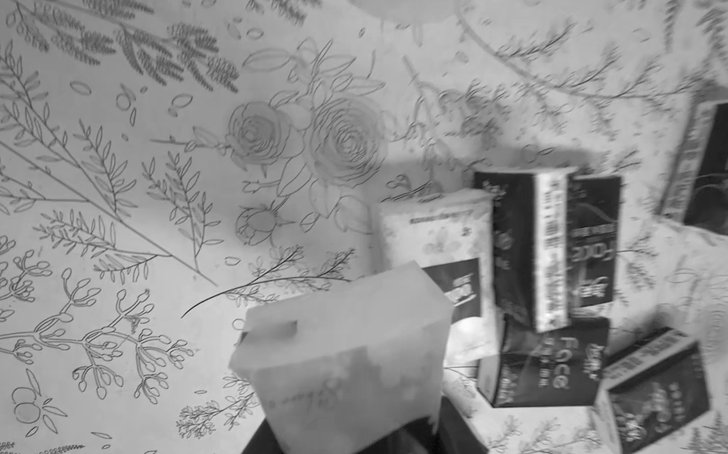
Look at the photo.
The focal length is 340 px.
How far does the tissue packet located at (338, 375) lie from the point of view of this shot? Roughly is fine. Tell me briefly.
Depth: 7 cm.
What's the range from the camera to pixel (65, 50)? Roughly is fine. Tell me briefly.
Somewhere near 14 cm.
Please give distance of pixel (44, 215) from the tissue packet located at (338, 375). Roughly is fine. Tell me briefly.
16 cm or so.
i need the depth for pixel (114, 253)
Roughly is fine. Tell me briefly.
Roughly 15 cm.
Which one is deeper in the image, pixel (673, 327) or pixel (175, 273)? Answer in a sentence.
I think pixel (673, 327).
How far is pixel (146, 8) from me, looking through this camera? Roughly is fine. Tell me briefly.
Around 14 cm.
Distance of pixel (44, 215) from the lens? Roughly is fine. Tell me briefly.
15 cm from the camera.
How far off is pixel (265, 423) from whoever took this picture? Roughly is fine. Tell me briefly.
Close to 8 cm.
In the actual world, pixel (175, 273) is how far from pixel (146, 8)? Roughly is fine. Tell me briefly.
About 11 cm apart.
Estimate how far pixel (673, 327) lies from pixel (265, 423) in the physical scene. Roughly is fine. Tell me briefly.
Just about 26 cm.
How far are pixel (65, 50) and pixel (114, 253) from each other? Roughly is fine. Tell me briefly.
roughly 8 cm
